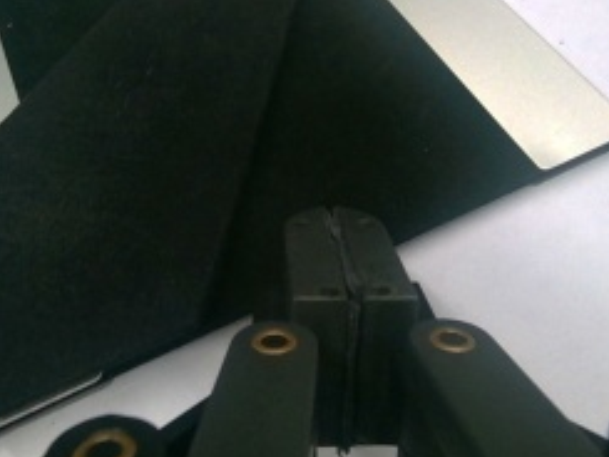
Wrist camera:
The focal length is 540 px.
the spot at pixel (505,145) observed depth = 13.2 cm
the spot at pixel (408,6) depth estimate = 15.3 cm
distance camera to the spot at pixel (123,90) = 12.5 cm
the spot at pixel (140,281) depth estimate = 9.3 cm
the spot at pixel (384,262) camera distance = 8.2 cm
